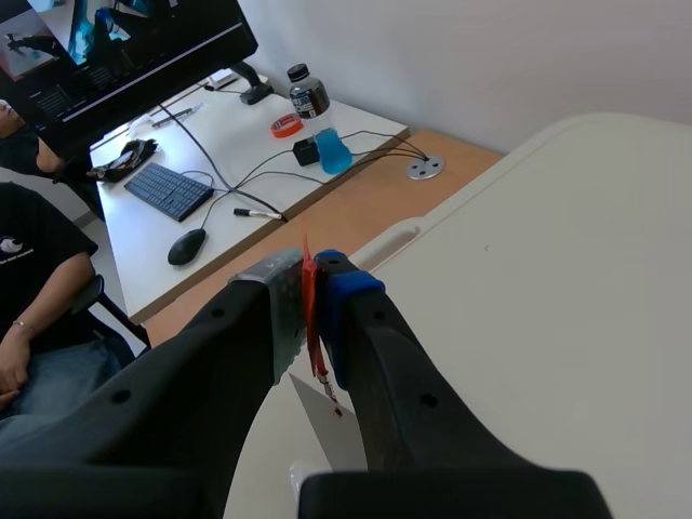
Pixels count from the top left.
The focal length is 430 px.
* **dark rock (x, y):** no dark rock in view
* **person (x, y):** (x=31, y=269)
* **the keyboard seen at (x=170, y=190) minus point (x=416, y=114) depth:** 18.2 cm
